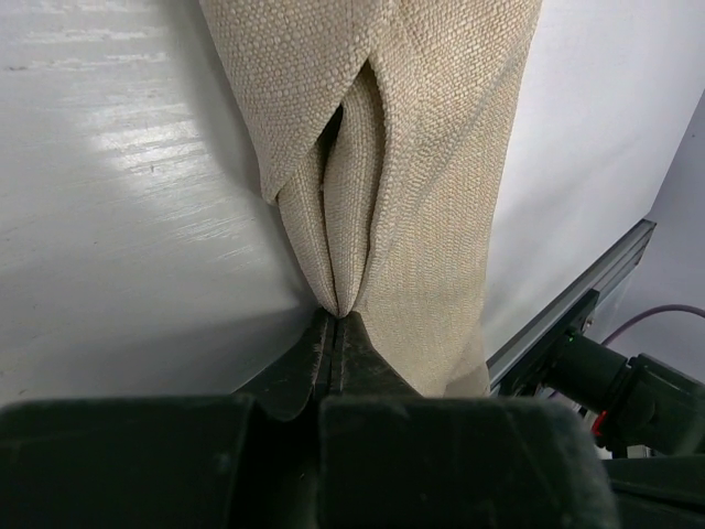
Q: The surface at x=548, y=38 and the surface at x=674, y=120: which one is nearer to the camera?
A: surface at x=548, y=38
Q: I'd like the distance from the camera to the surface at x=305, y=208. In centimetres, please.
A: 10.7
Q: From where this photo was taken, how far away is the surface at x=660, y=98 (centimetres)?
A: 35.4
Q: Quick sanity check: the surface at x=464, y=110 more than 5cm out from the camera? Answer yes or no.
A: Yes
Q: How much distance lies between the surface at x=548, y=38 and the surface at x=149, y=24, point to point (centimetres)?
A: 16.5
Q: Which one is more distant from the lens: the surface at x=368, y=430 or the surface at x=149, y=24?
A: surface at x=149, y=24
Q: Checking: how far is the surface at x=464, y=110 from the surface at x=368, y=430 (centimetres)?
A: 9.7
